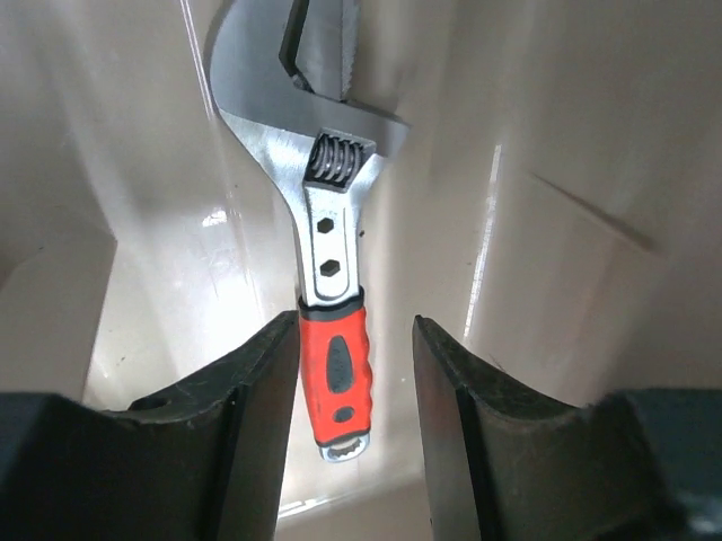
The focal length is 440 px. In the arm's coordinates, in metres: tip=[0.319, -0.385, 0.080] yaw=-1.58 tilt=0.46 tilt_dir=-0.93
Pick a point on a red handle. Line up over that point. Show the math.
Red handle: at (336, 377)
Where the gripper would land: (324, 268)
Gap right in the image ~ 0.004 m
Gap up in the image ~ -0.064 m
Image right, in the arm's axes = (cos(yaw), sin(yaw)) = (cos(-1.58), sin(-1.58)) = (-0.009, -1.000)
Image up, in the arm's axes = (-sin(yaw), cos(yaw)) = (1.000, -0.009)
Move = gap right * image right + gap up * image up = 0.004 * (-0.009, -1.000) + (-0.064) * (1.000, -0.009) = (-0.064, -0.003) m
Goal = tip + move = (0.319, -0.385) + (-0.064, -0.003) = (0.255, -0.388) m
Distance to move = sqrt((-0.064)**2 + (-0.003)**2) = 0.064 m
Lined up already (within 0.02 m)? 0.064 >= 0.02, so no
